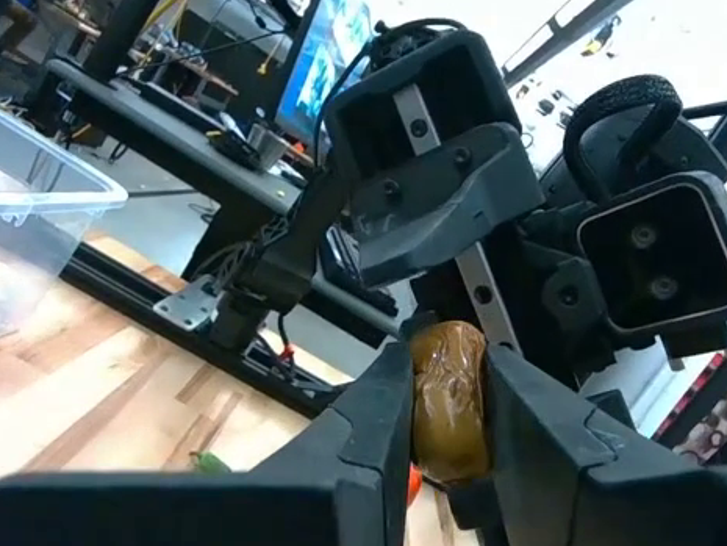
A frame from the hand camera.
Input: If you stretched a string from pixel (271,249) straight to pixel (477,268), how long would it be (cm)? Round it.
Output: 40 cm
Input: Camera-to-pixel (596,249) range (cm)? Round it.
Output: 18 cm
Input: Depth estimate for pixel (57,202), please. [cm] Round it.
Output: 35 cm
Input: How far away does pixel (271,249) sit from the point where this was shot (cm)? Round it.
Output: 55 cm
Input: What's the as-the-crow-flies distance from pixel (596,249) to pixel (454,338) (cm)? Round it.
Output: 10 cm
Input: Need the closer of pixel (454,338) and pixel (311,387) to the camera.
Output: pixel (454,338)
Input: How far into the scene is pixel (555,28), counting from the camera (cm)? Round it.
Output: 302 cm
